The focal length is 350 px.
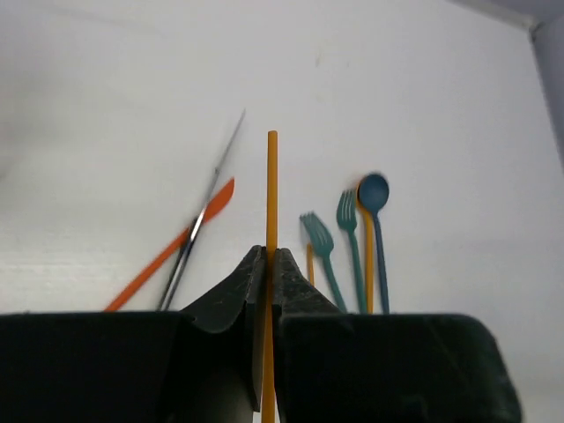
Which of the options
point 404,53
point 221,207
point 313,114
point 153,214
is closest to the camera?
point 153,214

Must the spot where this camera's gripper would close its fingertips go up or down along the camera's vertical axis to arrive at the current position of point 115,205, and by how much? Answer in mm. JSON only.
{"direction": "up", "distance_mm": 26}

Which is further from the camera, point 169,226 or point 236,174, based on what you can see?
point 236,174

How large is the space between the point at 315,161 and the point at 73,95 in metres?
0.242

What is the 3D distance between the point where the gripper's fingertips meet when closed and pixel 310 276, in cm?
20.5

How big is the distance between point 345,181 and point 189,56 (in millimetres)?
214

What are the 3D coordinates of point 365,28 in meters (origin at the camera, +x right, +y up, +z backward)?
(0.111, 0.258, -0.469)

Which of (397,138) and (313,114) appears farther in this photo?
(397,138)

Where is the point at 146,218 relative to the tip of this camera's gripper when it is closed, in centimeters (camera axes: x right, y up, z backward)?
(-11.6, 1.4, -15.4)

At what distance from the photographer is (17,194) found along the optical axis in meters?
0.272

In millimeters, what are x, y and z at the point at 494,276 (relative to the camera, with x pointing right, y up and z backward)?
(273, -78, -444)

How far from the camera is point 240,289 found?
9.4 cm

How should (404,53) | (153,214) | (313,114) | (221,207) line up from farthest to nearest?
(404,53)
(313,114)
(221,207)
(153,214)

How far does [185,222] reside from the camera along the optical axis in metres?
0.315

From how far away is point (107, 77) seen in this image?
32.2cm

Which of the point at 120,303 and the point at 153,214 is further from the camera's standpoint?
the point at 153,214

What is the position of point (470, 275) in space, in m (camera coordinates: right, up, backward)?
(0.232, -0.074, -0.429)

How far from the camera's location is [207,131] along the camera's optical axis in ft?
1.133

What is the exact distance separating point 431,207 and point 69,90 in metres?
0.411

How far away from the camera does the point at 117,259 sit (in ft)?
0.943

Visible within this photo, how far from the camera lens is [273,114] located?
37.9cm

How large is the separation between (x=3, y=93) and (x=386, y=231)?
38.9 centimetres

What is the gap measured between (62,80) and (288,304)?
0.332 metres

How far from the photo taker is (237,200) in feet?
1.114

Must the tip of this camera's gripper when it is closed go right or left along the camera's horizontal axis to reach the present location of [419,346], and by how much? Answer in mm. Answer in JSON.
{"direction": "right", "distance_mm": 18}

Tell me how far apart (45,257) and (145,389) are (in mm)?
296

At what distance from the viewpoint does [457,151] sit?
1.567 feet
